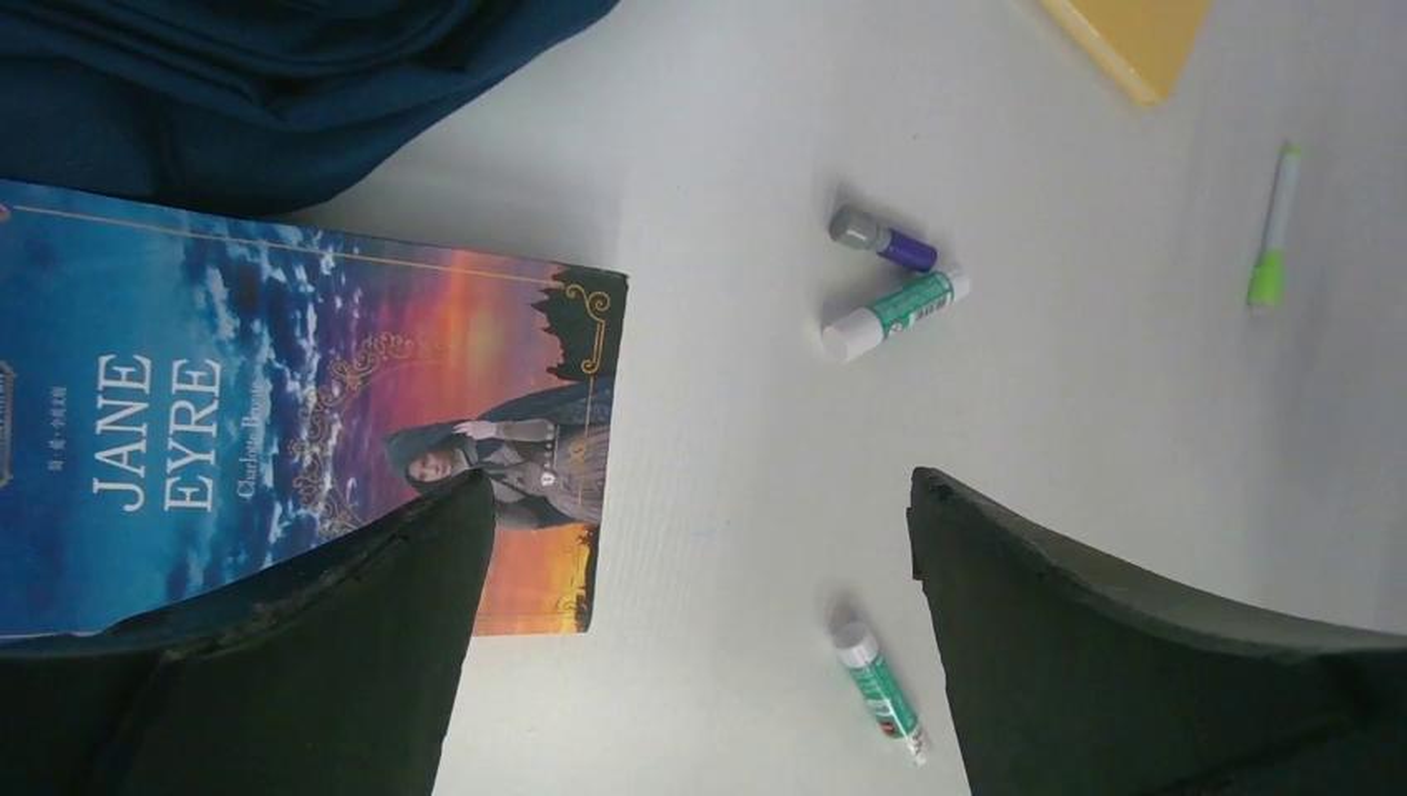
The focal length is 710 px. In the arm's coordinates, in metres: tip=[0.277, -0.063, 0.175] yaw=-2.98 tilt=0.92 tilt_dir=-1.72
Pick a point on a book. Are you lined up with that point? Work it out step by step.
Book: pixel (266, 372)
Where the gripper would land, going straight down: (569, 440)
Offset right in the image ≈ -0.103 m
Offset up in the image ≈ 0.026 m
Image right, in the arm's axes = (cos(yaw), sin(yaw)) = (cos(-2.98), sin(-2.98)) = (-0.987, -0.161)
Image up, in the arm's axes = (-sin(yaw), cos(yaw)) = (0.161, -0.987)
Move = offset right × image right + offset up × image up = -0.103 × (-0.987, -0.161) + 0.026 × (0.161, -0.987) = (0.106, -0.009) m
New position = tip + move = (0.277, -0.063) + (0.106, -0.009) = (0.383, -0.072) m
Length of the move = √(0.106² + (-0.009)²) = 0.106 m
Lined up (within 0.02 m)? 0.106 ≥ 0.02, so no
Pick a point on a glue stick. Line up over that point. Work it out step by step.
Glue stick: pixel (856, 647)
Where the gripper would land, going straight down: (569, 440)
Offset right in the image ≈ 0.144 m
Offset up in the image ≈ -0.109 m
Image right, in the arm's axes = (cos(yaw), sin(yaw)) = (cos(-2.98), sin(-2.98)) = (-0.987, -0.161)
Image up, in the arm's axes = (-sin(yaw), cos(yaw)) = (0.161, -0.987)
Move = offset right × image right + offset up × image up = 0.144 × (-0.987, -0.161) + (-0.109) × (0.161, -0.987) = (-0.160, 0.084) m
New position = tip + move = (0.277, -0.063) + (-0.160, 0.084) = (0.117, 0.021) m
Length of the move = √((-0.160)² + 0.084²) = 0.181 m
Lined up to begin with (within 0.02 m)? 0.181 ≥ 0.02, so no
